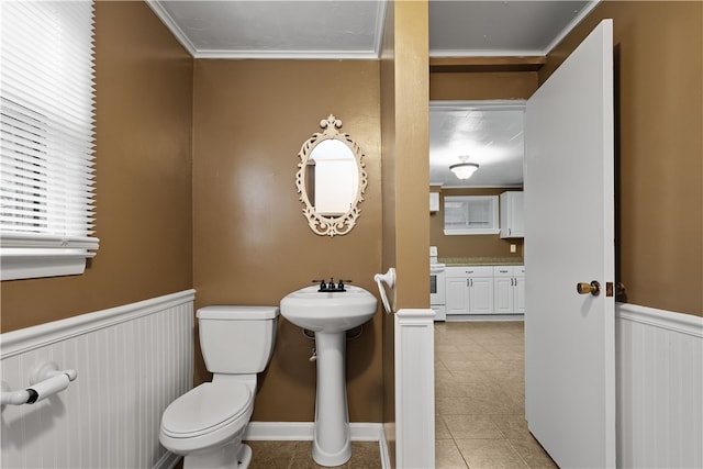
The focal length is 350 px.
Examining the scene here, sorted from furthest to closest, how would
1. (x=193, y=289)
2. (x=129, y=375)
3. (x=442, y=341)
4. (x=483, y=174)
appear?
(x=483, y=174)
(x=442, y=341)
(x=193, y=289)
(x=129, y=375)

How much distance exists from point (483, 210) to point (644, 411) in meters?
5.20

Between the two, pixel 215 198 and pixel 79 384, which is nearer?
pixel 79 384

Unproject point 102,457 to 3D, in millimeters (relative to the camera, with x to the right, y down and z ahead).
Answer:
(-959, 859, 1347)

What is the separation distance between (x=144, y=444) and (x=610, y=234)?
222cm

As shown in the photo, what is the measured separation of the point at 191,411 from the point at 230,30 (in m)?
1.96

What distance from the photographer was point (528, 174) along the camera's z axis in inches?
83.9

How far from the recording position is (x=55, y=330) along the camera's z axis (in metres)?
1.15

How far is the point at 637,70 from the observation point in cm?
142

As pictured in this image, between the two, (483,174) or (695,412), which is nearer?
(695,412)

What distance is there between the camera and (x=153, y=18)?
1728mm

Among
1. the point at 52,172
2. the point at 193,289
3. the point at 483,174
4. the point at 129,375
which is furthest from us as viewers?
the point at 483,174

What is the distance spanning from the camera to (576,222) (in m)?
1.61

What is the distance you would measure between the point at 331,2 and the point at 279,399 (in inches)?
88.2

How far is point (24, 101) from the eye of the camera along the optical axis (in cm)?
105

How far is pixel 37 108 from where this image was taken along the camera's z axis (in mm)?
1090

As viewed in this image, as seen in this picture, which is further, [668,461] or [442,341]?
[442,341]

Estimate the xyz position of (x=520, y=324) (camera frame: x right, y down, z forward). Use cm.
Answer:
(255, 136, 529)

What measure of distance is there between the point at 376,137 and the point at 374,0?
724 millimetres

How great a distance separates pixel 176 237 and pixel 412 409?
1508 millimetres

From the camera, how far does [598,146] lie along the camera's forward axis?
4.75ft

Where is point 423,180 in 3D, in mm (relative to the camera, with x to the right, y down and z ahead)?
(273, -204, 1327)

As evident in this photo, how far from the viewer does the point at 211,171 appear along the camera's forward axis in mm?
2184
